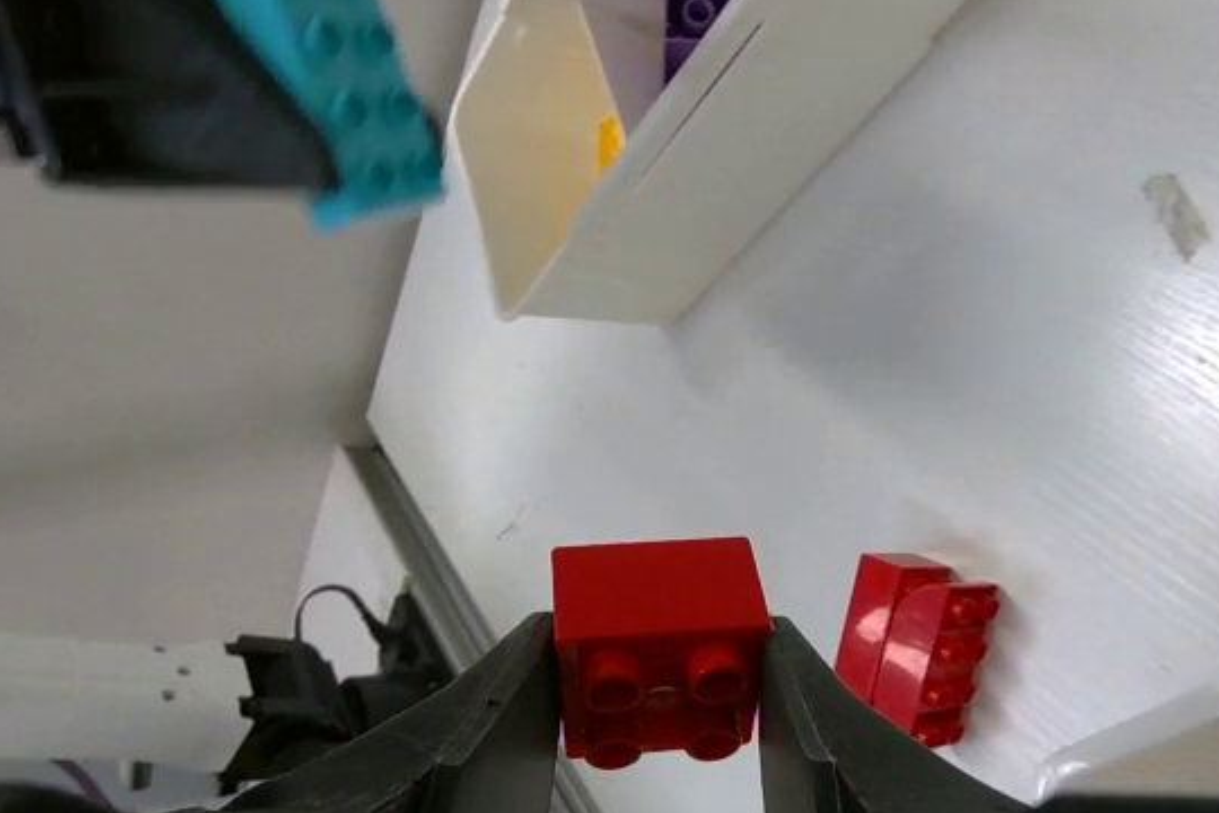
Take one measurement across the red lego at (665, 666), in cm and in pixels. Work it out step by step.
Real size ≈ 3.3 cm
Edges: (658, 542), (670, 749)
Size in the image = sqrt((670 - 658)^2 + (749 - 542)^2) = 207 px
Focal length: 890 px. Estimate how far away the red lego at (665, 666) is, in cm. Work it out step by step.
Distance = focal length * real size / size in the image = 890 * 3.3 / 207 = 14.2 cm
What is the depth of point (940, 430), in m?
0.34
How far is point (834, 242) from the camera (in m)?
0.38
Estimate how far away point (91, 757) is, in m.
0.47
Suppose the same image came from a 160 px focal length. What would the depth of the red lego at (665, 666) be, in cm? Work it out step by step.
Distance = focal length * real size / size in the image = 160 * 3.3 / 207 = 2.6 cm
